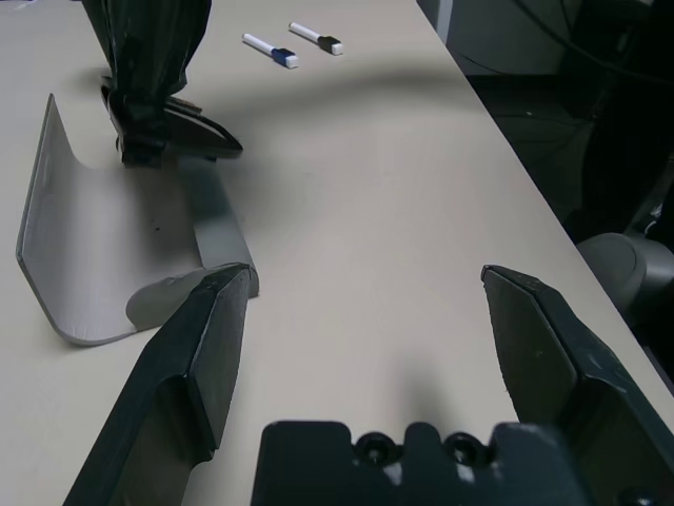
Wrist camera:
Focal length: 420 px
What is the distance between the camera and the spot at (164, 170) (cm)? Round it. about 27 centimetres
Which is the closer of the two, the spot at (526, 303) or the table near (379, 211)? the spot at (526, 303)
Looking at this photo, what's the depth of the spot at (3, 459) (cm)? Round it. about 14 centimetres
please estimate depth for the spot at (477, 381)
I need it in cm. Round it. about 16 centimetres
How much larger is the depth of the spot at (548, 123) than that of the spot at (639, 237) (cm)? Round it. about 158 centimetres
